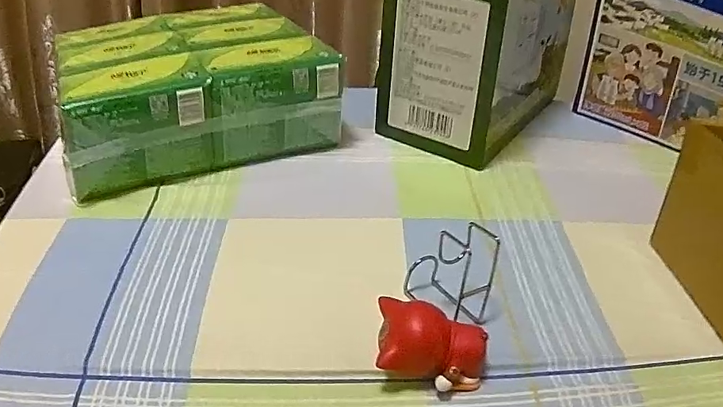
Input: Would placing the blue milk poster box seen at [691, 10] require more free space than placing the green pack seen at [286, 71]?
Output: yes
Input: Would making a life-size cutout of the blue milk poster box seen at [691, 10] as large as the red figurine really is require scaling it up?
Output: no
Input: One statement says the green milk carton box seen at [476, 14] is right of the image centre; another says it is left. Which should be accepted, the second or the first?
Output: the first
Input: In a horizontally flipped print of this photo, which half, right or left, should you tell a friend to check for the part of the green milk carton box seen at [476, 14]?
Output: left
Input: If the only one of the green pack and the red figurine left unmoved is the one nearest the lens, is the red figurine left unmoved?
Output: yes
Input: Suppose the green pack gets packed so it sits right over the red figurine. In the photo, does the green pack move right or left?
Output: right
